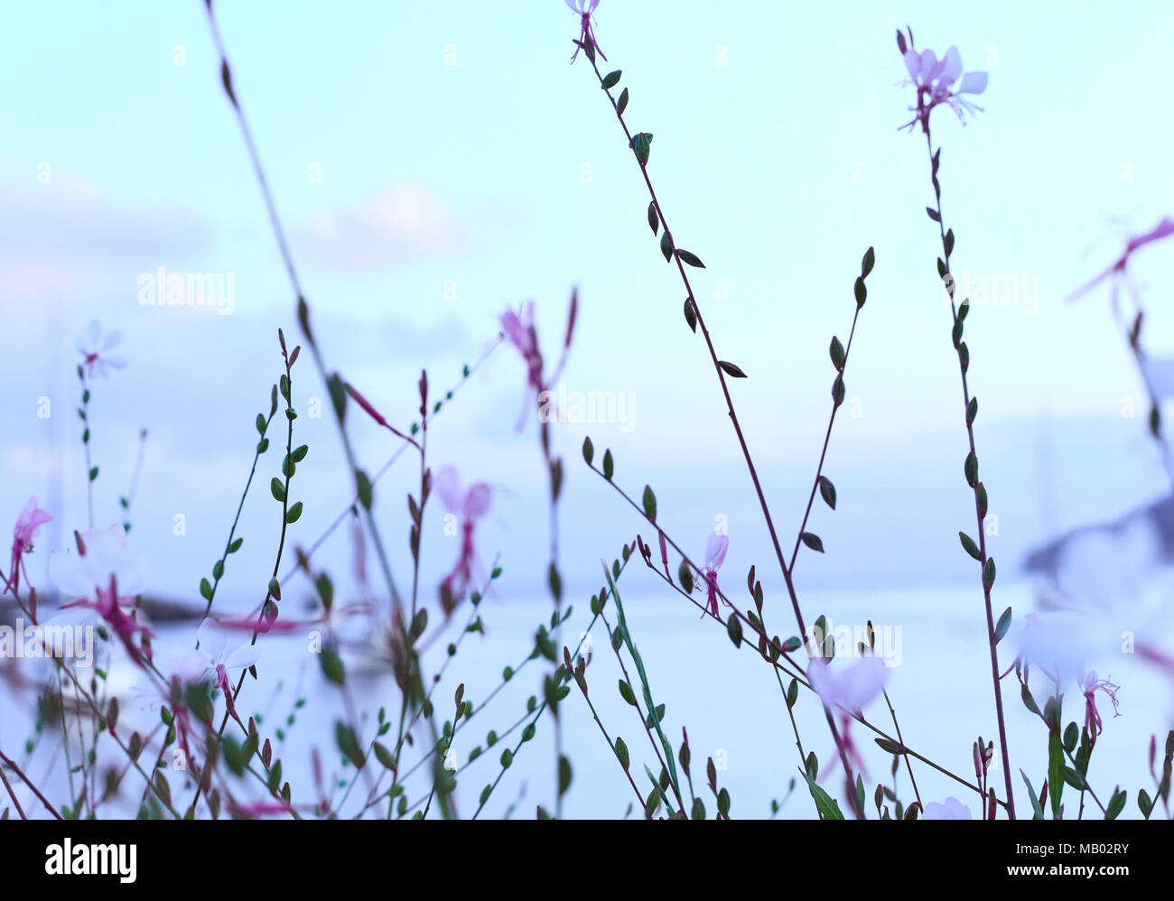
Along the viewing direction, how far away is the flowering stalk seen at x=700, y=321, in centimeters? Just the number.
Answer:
53
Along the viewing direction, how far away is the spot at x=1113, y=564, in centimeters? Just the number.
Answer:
45
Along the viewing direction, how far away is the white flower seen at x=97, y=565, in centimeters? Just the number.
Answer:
43
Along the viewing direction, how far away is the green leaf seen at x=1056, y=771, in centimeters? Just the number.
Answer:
48
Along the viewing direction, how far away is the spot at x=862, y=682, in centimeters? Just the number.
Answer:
39
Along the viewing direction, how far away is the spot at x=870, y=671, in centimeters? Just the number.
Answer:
39
